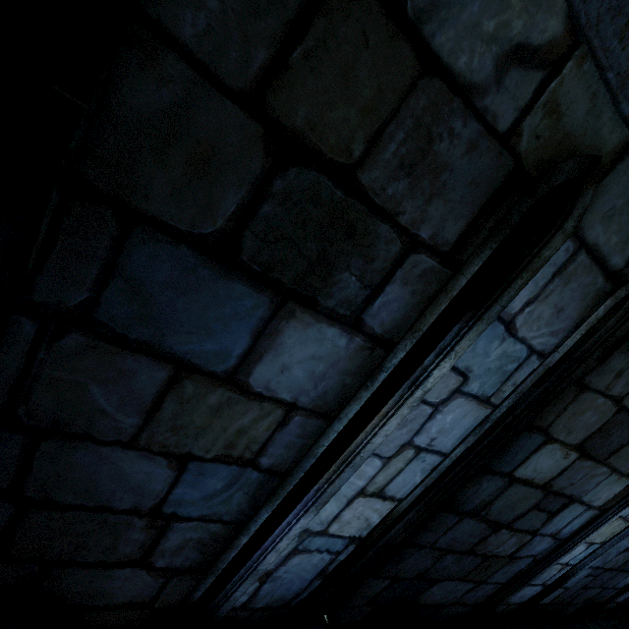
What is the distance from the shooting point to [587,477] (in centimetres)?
280

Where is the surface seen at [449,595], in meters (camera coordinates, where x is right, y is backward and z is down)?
(1.44, -3.34, 2.98)

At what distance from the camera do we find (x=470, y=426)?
1963mm

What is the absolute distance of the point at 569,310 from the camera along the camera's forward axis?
5.53 feet

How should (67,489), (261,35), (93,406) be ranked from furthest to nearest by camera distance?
(67,489) → (93,406) → (261,35)

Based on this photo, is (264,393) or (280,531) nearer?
(264,393)

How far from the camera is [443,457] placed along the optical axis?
206 cm

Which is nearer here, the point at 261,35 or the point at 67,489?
the point at 261,35

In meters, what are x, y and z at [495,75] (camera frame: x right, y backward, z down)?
(0.60, -1.04, -0.80)

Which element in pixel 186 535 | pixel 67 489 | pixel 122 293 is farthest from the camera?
pixel 186 535

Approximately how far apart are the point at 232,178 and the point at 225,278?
0.34 m

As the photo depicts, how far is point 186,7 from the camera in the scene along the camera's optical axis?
0.79 meters

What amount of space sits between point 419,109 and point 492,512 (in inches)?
121

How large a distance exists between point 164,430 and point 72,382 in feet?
1.35

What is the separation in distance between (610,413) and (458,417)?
1.42m

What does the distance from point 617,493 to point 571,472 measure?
1.19m

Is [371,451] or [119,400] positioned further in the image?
[371,451]

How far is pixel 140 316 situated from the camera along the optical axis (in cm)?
112

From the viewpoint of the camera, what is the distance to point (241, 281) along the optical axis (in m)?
1.15

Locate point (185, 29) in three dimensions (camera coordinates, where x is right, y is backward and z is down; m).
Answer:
(-0.33, -0.81, -0.73)

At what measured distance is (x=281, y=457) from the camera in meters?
1.65

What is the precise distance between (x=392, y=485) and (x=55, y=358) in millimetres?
1960

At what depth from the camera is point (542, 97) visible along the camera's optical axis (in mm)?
1120
